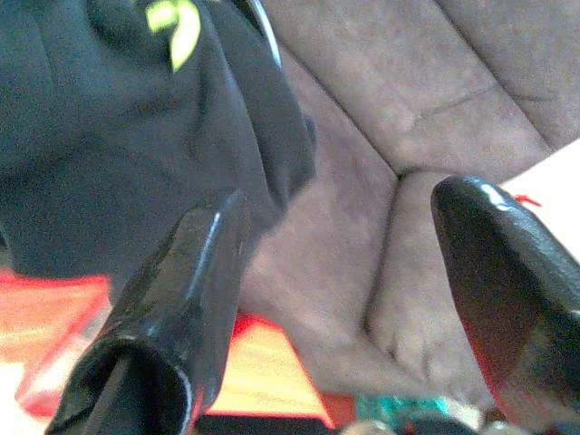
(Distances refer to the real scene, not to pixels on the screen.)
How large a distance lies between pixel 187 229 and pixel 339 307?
1.980 ft

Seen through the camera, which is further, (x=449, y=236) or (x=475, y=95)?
(x=475, y=95)

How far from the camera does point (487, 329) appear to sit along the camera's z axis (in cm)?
7.4

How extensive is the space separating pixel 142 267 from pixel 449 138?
90.7 centimetres

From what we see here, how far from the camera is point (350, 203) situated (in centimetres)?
73.3

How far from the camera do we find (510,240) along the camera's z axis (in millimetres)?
67

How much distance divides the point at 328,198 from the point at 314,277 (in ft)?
0.504

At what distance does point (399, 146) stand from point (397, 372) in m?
0.501

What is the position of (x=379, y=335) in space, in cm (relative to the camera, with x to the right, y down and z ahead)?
(15.9, 22.3, 65.6)

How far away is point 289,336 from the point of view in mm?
659

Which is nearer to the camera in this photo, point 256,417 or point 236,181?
point 256,417

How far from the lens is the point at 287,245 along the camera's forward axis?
2.035ft

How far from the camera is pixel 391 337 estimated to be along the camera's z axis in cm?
64.0

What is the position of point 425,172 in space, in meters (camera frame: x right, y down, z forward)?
(0.333, -0.095, 0.907)

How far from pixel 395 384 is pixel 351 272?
0.793 ft

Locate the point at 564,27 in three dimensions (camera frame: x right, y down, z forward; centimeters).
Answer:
(56.1, -37.6, 75.7)

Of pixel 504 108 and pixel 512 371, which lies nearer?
pixel 512 371

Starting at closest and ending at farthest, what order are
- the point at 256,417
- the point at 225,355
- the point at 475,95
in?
the point at 256,417 < the point at 225,355 < the point at 475,95

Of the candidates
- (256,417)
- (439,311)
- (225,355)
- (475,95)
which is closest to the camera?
(256,417)

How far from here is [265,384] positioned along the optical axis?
0.504m

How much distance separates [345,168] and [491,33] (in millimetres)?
420

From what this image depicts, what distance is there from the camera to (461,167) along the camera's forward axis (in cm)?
88.6

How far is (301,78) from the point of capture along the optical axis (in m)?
0.823
